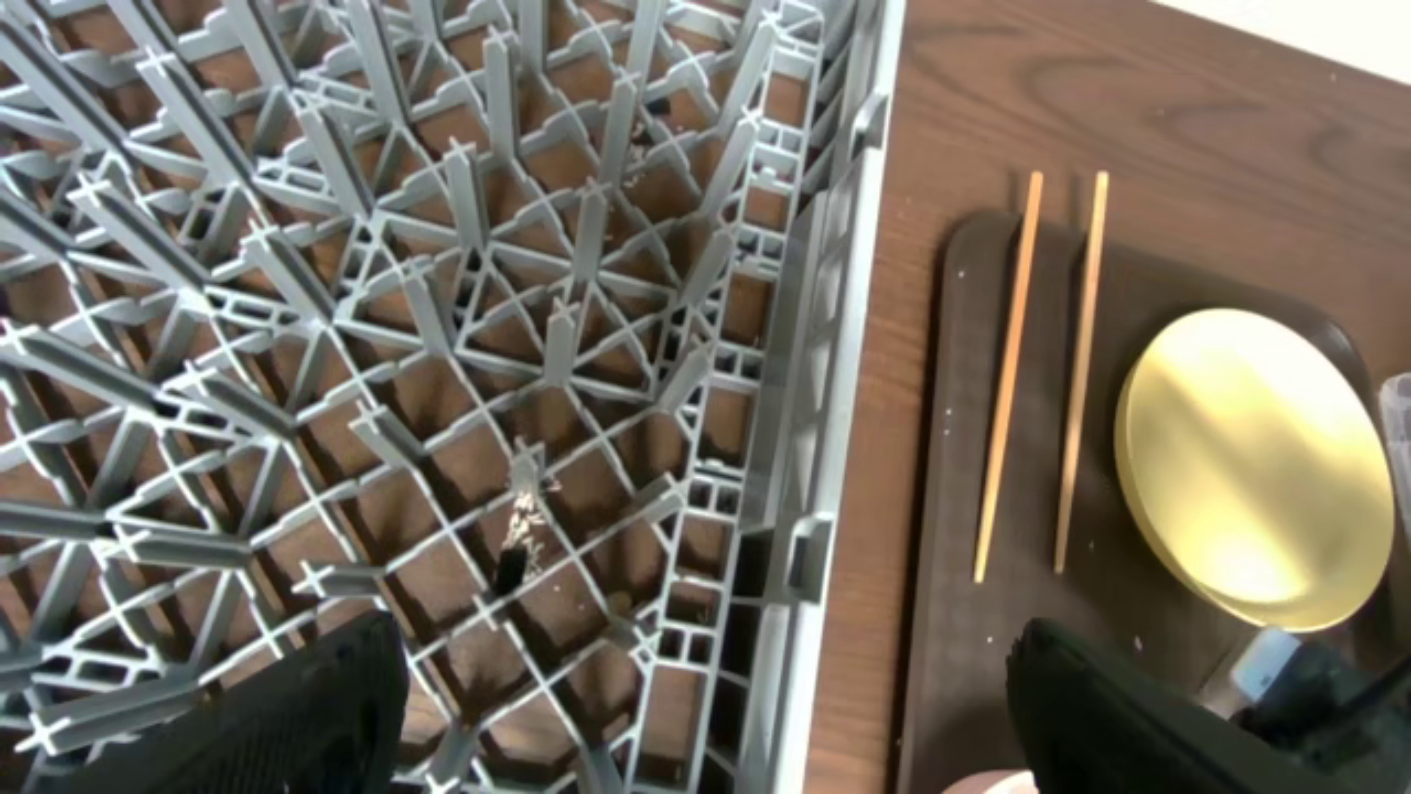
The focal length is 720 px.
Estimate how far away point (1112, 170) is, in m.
0.464
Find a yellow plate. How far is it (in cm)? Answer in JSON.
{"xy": [1251, 462], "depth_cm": 42.5}
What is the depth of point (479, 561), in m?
0.315
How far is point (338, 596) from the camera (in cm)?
29.3
